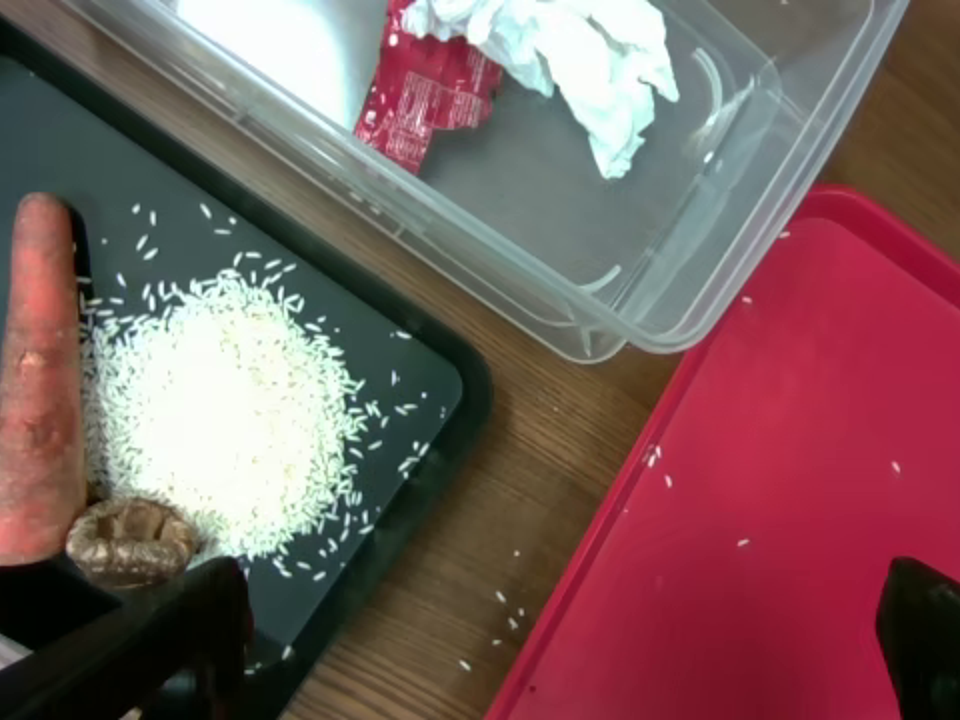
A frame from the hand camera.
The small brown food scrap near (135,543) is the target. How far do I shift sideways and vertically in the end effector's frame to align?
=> The alignment correction needed for the small brown food scrap near (135,543) in the gripper frame is 17.1 cm to the left and 10.4 cm down.
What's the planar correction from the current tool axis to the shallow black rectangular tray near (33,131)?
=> The sideways and vertical offset from the gripper's axis to the shallow black rectangular tray near (33,131) is 22.6 cm to the left and 4.1 cm up.
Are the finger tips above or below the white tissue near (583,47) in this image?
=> In the image, the finger tips are below the white tissue near (583,47).
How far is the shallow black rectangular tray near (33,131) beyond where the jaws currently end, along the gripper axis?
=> The fingertips would draw level with the shallow black rectangular tray near (33,131) after a forward move of 21.4 cm.
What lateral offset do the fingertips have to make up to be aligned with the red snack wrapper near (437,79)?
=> The TCP must translate sideways to align with the red snack wrapper near (437,79), by 5.8 cm to the left.
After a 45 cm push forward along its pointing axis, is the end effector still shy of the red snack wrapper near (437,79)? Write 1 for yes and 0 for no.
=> 0
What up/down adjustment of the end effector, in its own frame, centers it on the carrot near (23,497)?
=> The TCP, moving up or down in the gripper's frame to center on the carrot near (23,497), needs to go 7.8 cm down.
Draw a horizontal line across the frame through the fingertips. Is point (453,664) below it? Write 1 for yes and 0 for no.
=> 1.
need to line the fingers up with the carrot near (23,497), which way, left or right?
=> Relative to the gripper, the carrot near (23,497) is on the left.
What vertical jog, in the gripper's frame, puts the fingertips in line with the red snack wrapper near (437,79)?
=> The up/down offset of the red snack wrapper near (437,79) from the tool axis, in the end effector's frame, is 5.9 cm up.
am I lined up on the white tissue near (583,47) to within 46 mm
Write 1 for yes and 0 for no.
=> 0
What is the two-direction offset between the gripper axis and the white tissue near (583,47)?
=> The in-plane displacement from the gripper axis to the white tissue near (583,47) amounts to 0.6 cm to the right and 7.1 cm up.
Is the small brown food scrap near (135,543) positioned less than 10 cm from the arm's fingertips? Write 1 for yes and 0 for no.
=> 0
